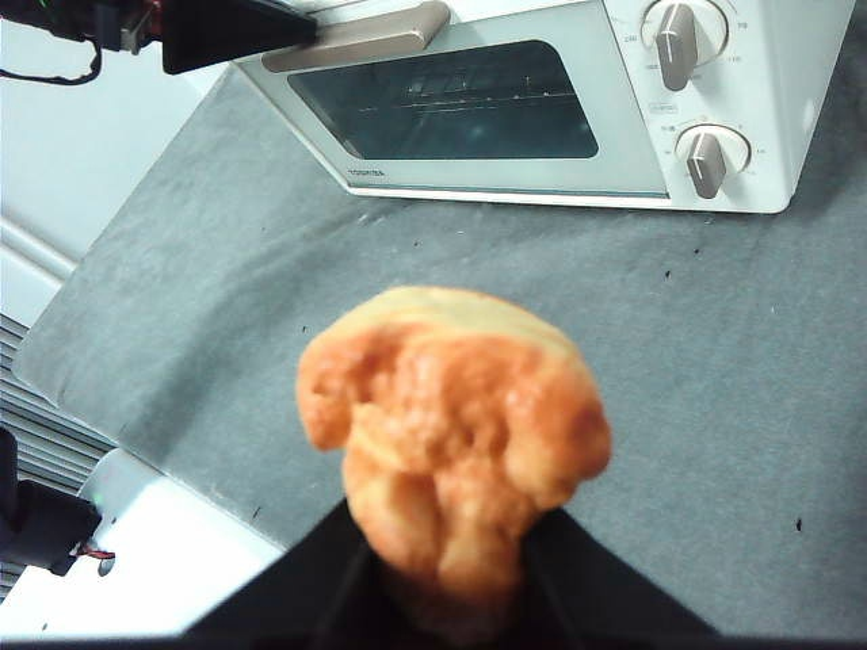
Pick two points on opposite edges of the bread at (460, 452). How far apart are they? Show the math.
Physical size: about 3.9 cm
Edges: (351, 512), (594, 379)
Size in pixels = sqrt((594 - 351)^2 + (512 - 379)^2) = 277 px
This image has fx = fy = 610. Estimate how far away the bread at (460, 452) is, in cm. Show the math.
Distance = focal length * physical size / size in pixels = 610 * 3.9 / 277 = 8.6 cm
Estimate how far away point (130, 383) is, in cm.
61.8
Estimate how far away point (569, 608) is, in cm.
7.0
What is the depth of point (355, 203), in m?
0.590
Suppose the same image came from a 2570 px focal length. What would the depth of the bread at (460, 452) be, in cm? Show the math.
Distance = focal length * physical size / size in pixels = 2570 * 3.9 / 277 = 36.2 cm
